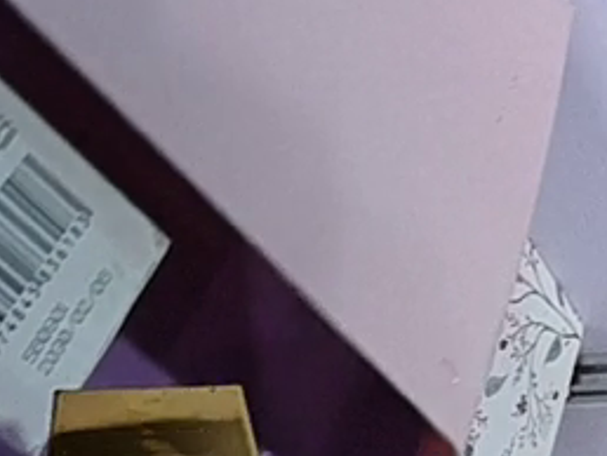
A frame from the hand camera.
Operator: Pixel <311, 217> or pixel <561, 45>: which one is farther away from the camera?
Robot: Pixel <561, 45>.
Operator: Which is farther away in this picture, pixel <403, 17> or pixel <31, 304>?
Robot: Pixel <403, 17>.
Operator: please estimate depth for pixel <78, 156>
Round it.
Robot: Approximately 6 in.
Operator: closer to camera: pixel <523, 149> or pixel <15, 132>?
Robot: Pixel <15, 132>.
